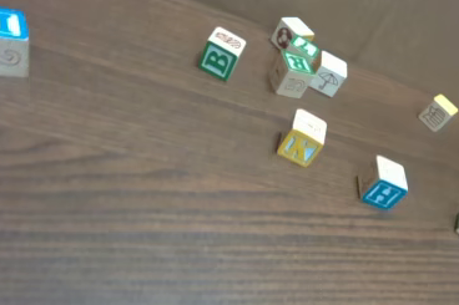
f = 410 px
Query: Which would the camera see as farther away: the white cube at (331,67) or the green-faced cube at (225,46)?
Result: white cube
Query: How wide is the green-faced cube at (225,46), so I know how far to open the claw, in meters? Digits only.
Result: 0.029
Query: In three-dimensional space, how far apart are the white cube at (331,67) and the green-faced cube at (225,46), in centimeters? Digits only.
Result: 12.2
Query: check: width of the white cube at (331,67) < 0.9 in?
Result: No.
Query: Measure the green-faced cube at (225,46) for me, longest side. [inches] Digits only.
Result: 1.6
